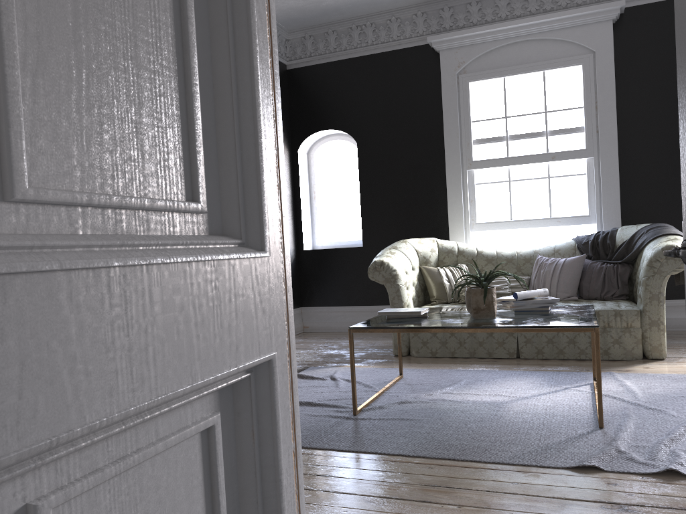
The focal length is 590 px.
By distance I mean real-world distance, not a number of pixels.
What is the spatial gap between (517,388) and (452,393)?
47 cm

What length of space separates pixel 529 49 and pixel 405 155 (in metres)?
1.81

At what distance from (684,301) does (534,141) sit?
233 centimetres

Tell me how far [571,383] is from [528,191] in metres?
3.08

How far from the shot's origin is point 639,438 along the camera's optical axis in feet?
9.91

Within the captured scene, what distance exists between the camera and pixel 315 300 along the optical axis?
7821 millimetres

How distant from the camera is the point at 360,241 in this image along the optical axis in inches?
310

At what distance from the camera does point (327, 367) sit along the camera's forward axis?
5.32 m

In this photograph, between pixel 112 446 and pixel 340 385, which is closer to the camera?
pixel 112 446

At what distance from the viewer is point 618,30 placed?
6.37 m

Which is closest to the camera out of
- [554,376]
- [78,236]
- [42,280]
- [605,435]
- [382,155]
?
[42,280]

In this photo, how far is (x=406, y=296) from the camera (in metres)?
5.74

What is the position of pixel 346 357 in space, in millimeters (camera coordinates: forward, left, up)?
(5842, -36, -868)

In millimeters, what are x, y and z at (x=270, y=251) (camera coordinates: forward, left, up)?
(964, 117, 29)

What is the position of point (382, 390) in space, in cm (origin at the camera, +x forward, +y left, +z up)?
(425, -28, -87)

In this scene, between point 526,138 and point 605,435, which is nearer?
point 605,435

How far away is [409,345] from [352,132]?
3.10 meters

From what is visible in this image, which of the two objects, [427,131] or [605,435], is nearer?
[605,435]

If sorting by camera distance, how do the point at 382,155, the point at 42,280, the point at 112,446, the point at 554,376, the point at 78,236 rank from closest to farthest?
the point at 42,280 → the point at 78,236 → the point at 112,446 → the point at 554,376 → the point at 382,155

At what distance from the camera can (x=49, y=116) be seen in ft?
2.03

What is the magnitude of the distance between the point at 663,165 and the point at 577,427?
418cm

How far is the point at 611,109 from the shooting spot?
6.30 meters

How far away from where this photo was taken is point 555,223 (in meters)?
6.64
